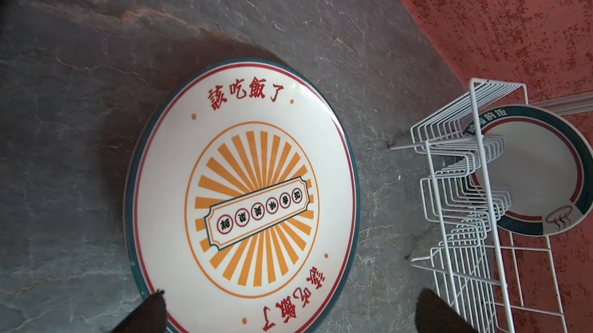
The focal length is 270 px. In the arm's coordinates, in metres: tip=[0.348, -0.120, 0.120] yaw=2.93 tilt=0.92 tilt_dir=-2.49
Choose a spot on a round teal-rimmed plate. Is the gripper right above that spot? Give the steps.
Round teal-rimmed plate: at (242, 203)
Going straight down, the gripper lands at: (182, 264)
Gap right in the image ≈ 0.042 m
Gap up in the image ≈ 0.036 m
Image right, in the arm's axes = (cos(yaw), sin(yaw)) = (cos(2.93), sin(2.93)) = (-0.978, 0.210)
Image up, in the arm's axes = (-sin(yaw), cos(yaw)) = (-0.210, -0.978)
Move = gap right × image right + gap up × image up = 0.042 × (-0.978, 0.210) + 0.036 × (-0.210, -0.978) = (-0.049, -0.026) m
Goal = tip + move = (0.348, -0.120) + (-0.049, -0.026) = (0.299, -0.146) m
Distance to move = √((-0.049)² + (-0.026)²) = 0.055 m
Lined up (within 0.02 m)? 0.055 ≥ 0.02, so no
